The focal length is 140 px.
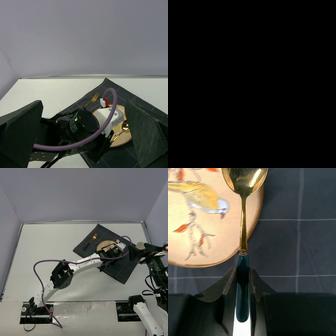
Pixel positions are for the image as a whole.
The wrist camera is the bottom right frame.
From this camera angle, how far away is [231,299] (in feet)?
0.309

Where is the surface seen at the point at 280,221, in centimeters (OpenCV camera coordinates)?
(4.4, -4.6, 21.1)

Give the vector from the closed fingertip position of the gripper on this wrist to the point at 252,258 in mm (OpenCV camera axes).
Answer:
(10, -9, 66)

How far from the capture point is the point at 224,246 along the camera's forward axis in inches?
7.94

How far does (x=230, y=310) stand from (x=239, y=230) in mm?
132

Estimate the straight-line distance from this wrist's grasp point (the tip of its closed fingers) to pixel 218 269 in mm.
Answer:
77

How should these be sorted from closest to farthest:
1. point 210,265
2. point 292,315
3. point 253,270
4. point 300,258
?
point 292,315 → point 253,270 → point 210,265 → point 300,258

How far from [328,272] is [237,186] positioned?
19.0cm

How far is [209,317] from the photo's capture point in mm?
52

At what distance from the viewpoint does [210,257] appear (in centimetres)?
20.0

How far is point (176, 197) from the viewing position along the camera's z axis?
0.197m

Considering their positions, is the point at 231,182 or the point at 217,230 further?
the point at 217,230

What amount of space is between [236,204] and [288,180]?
0.281 feet

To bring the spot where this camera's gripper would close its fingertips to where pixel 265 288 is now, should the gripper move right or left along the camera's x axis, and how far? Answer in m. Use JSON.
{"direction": "right", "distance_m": 0.018}

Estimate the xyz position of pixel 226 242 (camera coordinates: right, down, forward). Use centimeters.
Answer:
(-3.8, -1.5, 20.2)

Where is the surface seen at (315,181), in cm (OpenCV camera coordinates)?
(9.6, -10.6, 20.8)

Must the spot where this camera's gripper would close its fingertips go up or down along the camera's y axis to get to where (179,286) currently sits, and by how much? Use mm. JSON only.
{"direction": "down", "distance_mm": 35}

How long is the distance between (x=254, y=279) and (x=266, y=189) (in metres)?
0.154

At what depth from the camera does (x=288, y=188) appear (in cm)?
20.6

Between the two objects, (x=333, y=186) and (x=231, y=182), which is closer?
(x=231, y=182)

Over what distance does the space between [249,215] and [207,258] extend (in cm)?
8.7

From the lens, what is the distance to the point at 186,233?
20.1cm

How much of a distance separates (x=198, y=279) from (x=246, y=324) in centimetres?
11.0

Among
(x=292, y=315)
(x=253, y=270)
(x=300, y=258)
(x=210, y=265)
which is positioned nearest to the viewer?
(x=292, y=315)

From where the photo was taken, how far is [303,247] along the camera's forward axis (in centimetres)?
21.7

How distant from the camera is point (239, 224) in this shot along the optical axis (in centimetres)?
20.1

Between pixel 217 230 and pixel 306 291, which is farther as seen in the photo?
pixel 306 291
